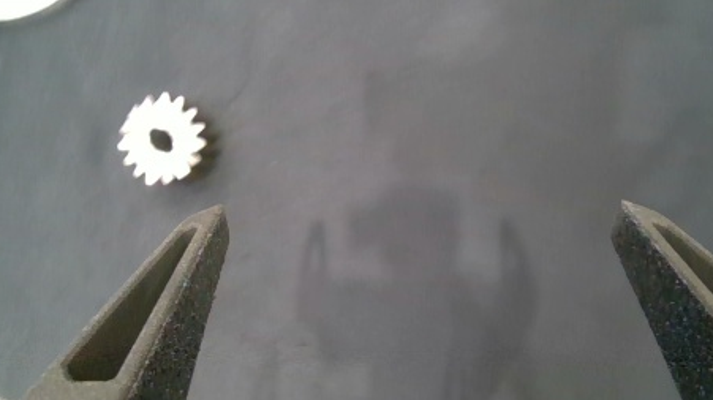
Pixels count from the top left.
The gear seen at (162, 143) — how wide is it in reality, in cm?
About 4.3 cm.
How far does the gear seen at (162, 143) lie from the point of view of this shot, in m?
About 0.267 m.
